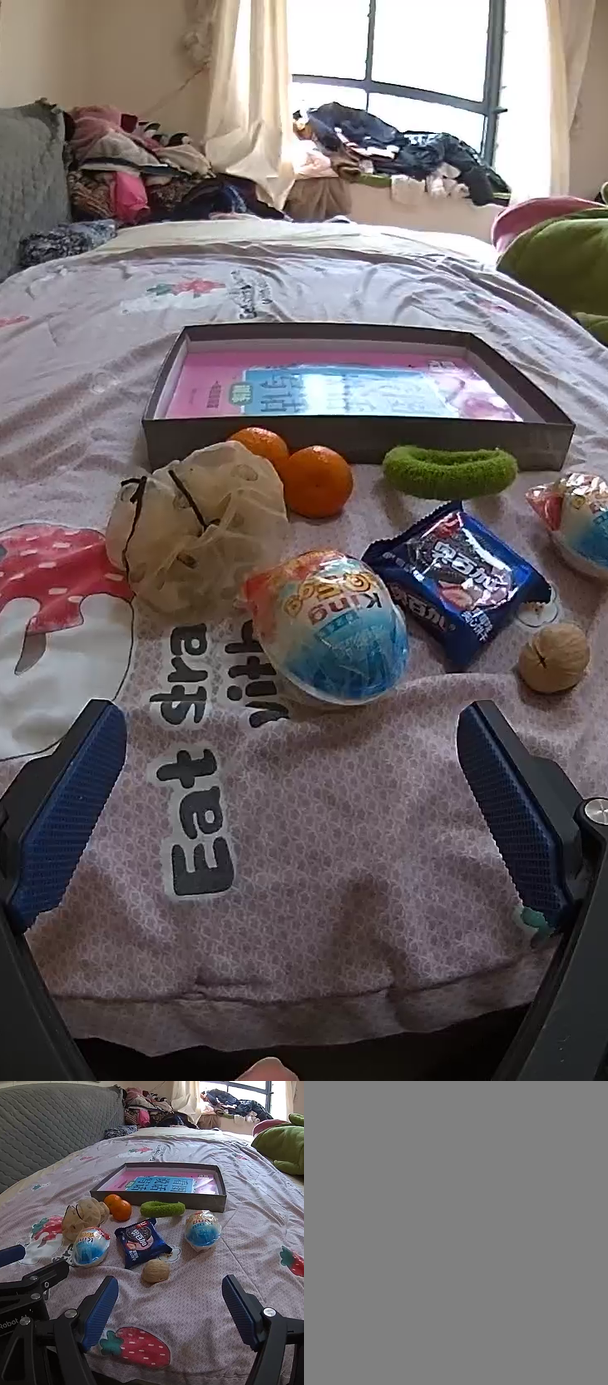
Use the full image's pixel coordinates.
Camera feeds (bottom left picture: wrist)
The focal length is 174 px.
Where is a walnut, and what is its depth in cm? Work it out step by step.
Location: (155, 1271)
Endpoints: (143, 1271), (169, 1271)
Span in pixels = 169 - 143 = 26 px
True span: about 3.2 cm
Depth = focal length * true span / span in pixels = 174 * 3.2 / 26 = 21.4 cm
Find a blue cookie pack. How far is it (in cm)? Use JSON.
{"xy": [140, 1243], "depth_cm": 23.6}
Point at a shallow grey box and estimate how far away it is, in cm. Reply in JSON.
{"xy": [160, 1197], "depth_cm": 34.0}
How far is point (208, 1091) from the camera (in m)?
2.27
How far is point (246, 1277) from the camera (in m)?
0.21
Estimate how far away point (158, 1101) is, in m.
2.08
